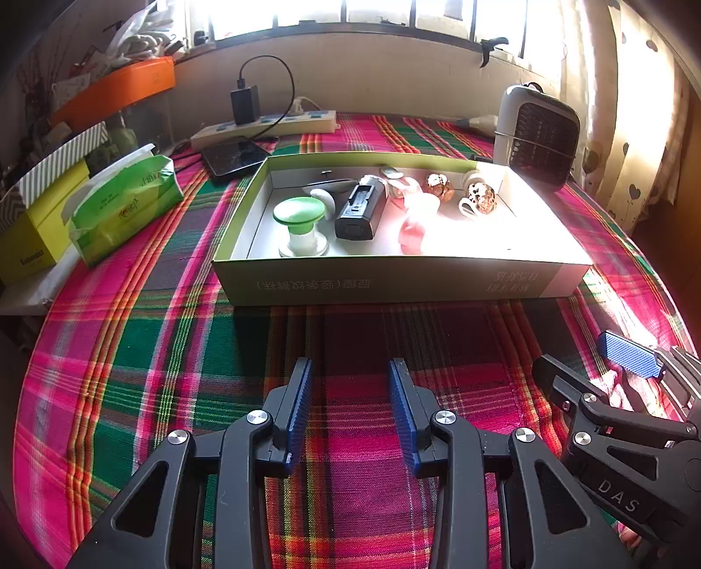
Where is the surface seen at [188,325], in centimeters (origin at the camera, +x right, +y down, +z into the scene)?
(-9.8, 1.7, 14.2)

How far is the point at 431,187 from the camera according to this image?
0.21 meters

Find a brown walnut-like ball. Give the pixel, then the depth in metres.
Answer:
(440, 187), 0.208 metres

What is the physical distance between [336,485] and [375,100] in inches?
24.44

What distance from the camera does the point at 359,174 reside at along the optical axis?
0.755ft

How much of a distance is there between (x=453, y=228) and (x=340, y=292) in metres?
0.12

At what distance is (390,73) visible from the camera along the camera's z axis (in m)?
0.41

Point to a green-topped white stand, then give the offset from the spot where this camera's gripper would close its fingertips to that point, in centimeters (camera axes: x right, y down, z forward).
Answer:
(300, 218), offset (-2.9, -8.1, 2.1)

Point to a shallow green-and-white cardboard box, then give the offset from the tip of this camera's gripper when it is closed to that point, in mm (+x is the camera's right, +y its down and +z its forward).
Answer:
(394, 280), offset (23, -44, 6)

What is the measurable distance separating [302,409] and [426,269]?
88mm

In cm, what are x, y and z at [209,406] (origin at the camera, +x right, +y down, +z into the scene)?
(-7.0, 5.4, 11.3)

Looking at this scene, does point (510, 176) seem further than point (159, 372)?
Yes

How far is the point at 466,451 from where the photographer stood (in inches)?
2.41

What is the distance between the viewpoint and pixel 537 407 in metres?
0.11

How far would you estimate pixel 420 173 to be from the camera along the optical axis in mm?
231

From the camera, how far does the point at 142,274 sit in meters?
0.17

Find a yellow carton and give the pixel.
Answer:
[34,228]

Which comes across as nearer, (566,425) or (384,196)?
(566,425)

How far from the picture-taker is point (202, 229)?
20.5 centimetres

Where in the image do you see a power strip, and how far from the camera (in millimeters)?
(262, 126), 352 millimeters

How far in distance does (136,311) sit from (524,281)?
0.26 m

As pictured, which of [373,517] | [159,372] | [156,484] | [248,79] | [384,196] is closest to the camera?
[156,484]

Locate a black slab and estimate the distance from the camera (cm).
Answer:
(237, 155), 29.2 cm
